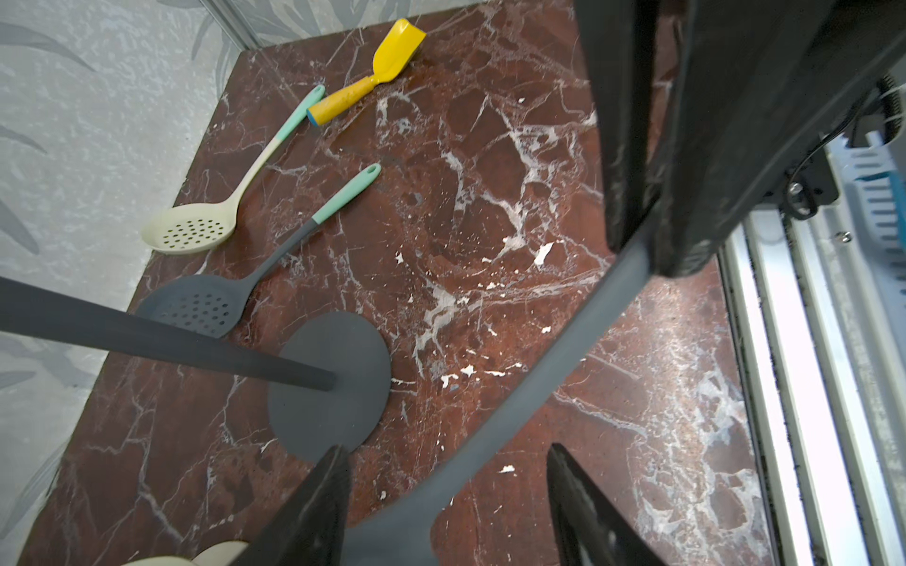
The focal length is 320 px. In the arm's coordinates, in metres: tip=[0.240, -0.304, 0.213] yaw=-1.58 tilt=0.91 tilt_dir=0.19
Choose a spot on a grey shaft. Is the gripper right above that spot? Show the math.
Grey shaft: pixel (174, 343)
Going straight down, the gripper lands at: (452, 460)
Gap right in the image ≈ -0.173 m
Gap up in the image ≈ 0.051 m
Image right, in the arm's axes = (cos(yaw), sin(yaw)) = (cos(-1.58), sin(-1.58)) = (-0.009, -1.000)
Image up, in the arm's axes = (-sin(yaw), cos(yaw)) = (1.000, -0.009)
Move = gap right · image right + gap up · image up = -0.173 · (-0.009, -1.000) + 0.051 · (1.000, -0.009) = (0.053, 0.173) m
Goal = tip + move = (0.240, -0.304) + (0.053, 0.173) = (0.293, -0.131) m
Distance to move = √(0.053² + 0.173²) = 0.181 m
Lined up (within 0.02 m)? 0.181 ≥ 0.02, so no
